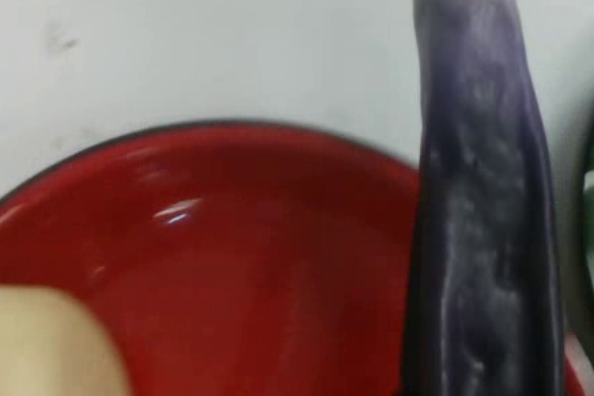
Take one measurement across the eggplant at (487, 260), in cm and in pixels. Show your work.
Actual size ~ 2.9 cm
Opposite edges: (411, 258), (555, 262)
Size in pixels = sqrt((555 - 411)**2 + (262 - 258)**2) = 144 px
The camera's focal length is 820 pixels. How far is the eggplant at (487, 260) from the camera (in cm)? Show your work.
Depth = focal length * actual size / size in pixels = 820 * 2.9 / 144 = 16.5 cm
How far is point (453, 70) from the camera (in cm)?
16.9
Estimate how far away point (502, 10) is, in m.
0.171
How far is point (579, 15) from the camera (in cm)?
31.1
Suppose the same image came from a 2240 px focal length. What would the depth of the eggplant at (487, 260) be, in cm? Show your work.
Depth = focal length * actual size / size in pixels = 2240 * 2.9 / 144 = 45.1 cm
